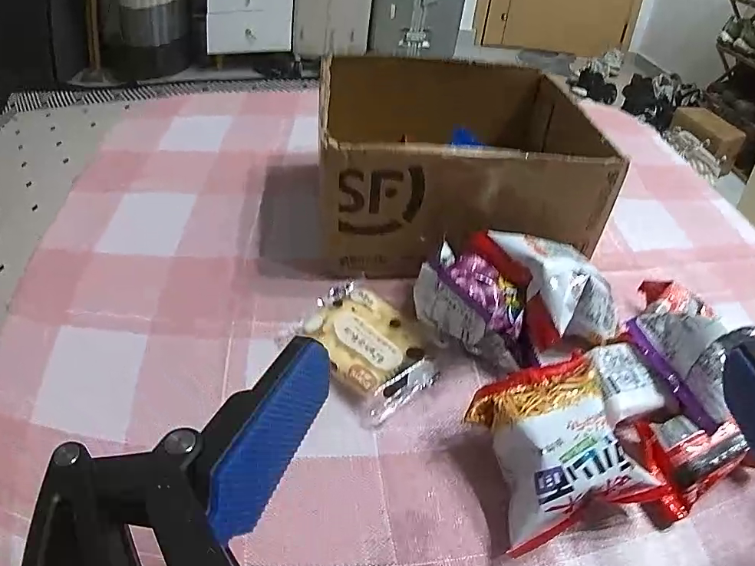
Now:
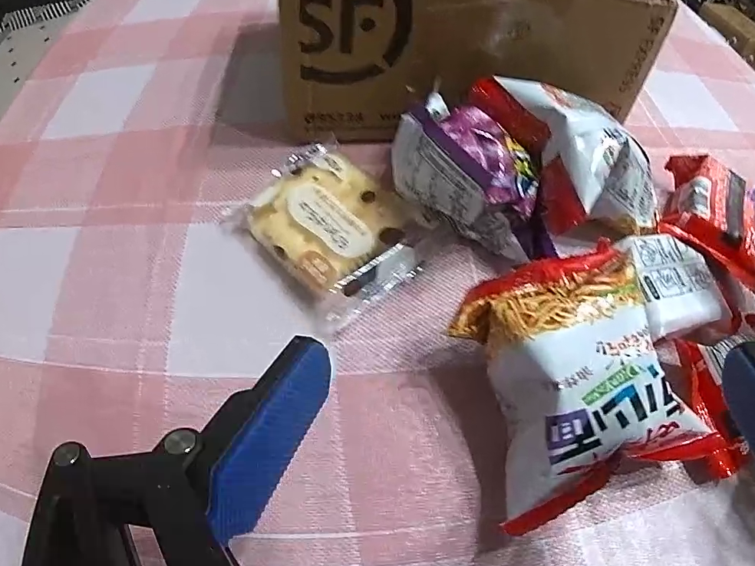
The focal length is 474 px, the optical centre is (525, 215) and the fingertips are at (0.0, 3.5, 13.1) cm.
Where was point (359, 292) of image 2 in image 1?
[394, 394]
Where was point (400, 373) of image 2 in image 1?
[426, 452]
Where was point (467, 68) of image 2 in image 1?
[465, 220]
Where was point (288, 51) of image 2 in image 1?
[329, 210]
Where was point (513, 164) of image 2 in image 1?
[505, 299]
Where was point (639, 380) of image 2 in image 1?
[598, 446]
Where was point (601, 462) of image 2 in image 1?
[575, 503]
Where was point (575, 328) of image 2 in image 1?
[552, 413]
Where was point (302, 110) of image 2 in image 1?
[338, 253]
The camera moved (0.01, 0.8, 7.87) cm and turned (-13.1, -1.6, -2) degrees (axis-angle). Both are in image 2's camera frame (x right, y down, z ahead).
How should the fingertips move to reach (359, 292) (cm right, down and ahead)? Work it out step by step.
In image 1: (394, 394)
Lens distortion: too large to triangulate
Estimated depth ≈ 20.1 cm
Right of the camera ≈ -7.4 cm
Down from the camera ≈ 3.4 cm
Offset = (right, down, depth) - fingertips = (-7.4, 3.4, 20.1) - (0.0, 3.5, 13.1) = (-7.4, -0.1, 7.0) cm
Would closing now pinch that exact spot? no
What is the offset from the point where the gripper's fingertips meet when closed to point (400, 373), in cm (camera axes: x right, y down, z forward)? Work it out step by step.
In image 1: (426, 452)
Lens distortion: too large to triangulate
Estimated depth ≈ 18.1 cm
Right of the camera ≈ -5.1 cm
Down from the camera ≈ 6.4 cm
Offset = (right, down, depth) - fingertips = (-5.1, 6.4, 18.1) - (0.0, 3.5, 13.1) = (-5.1, 2.9, 5.0) cm
Would closing now pinch that exact spot? no
